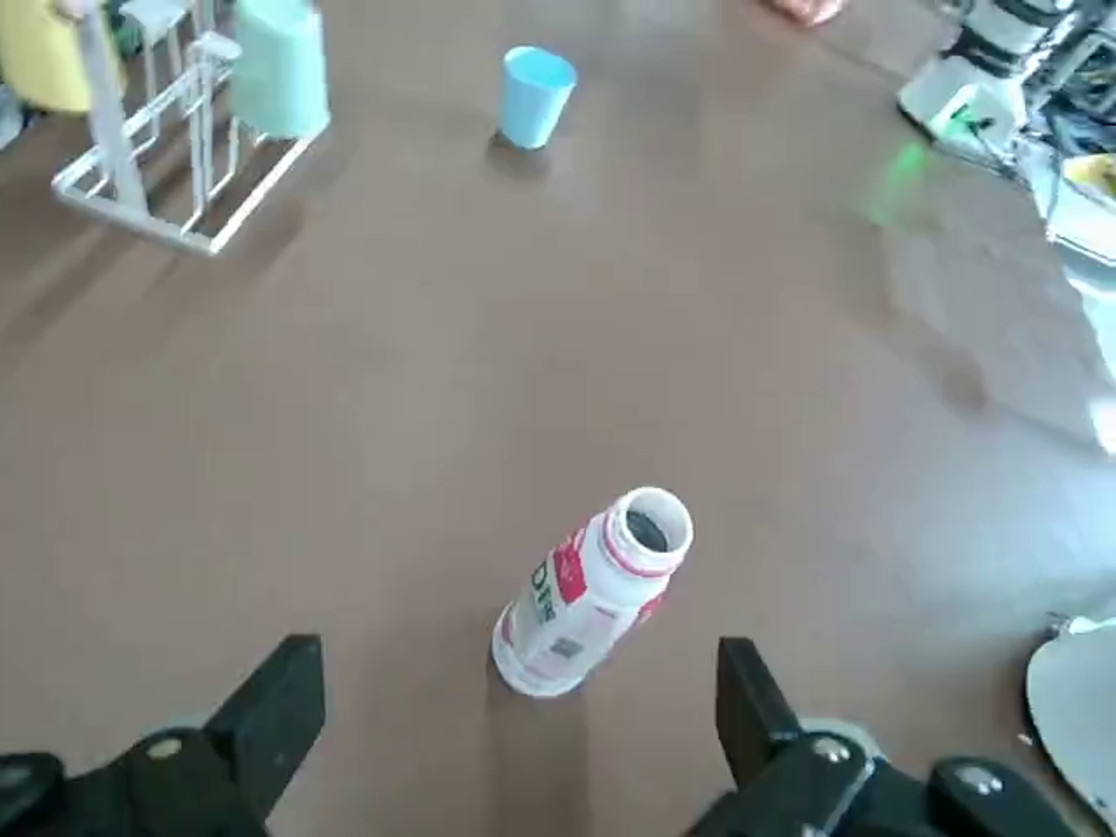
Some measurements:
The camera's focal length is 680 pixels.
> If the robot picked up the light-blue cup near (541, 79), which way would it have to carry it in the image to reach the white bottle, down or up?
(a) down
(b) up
a
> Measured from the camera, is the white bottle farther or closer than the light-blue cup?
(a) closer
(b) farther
a
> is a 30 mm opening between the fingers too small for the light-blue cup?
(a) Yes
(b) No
a
